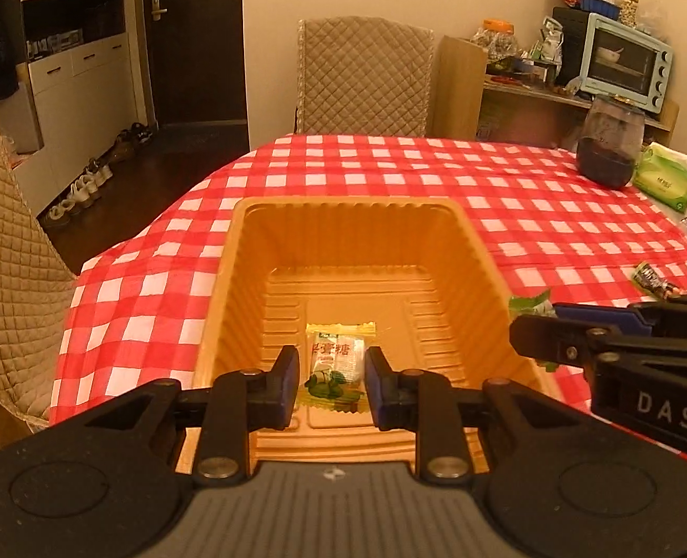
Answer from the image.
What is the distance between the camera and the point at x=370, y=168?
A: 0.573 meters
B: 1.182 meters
A
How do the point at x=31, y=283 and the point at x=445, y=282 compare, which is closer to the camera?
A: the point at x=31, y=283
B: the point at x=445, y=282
B
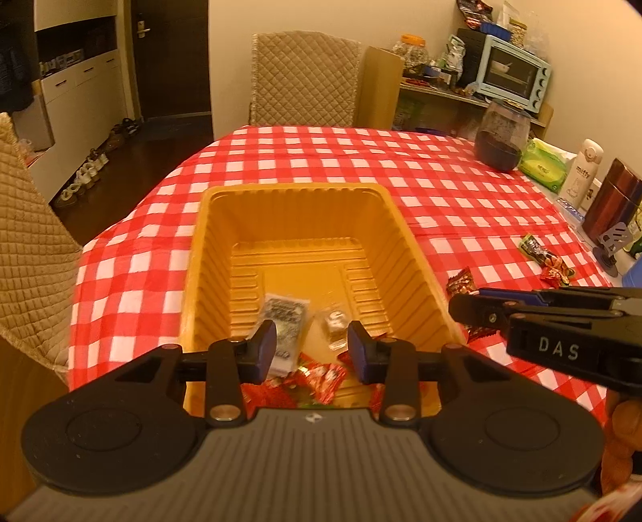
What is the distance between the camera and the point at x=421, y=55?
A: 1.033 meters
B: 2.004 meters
A
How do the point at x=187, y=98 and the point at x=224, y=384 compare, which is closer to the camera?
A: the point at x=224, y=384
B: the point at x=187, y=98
A
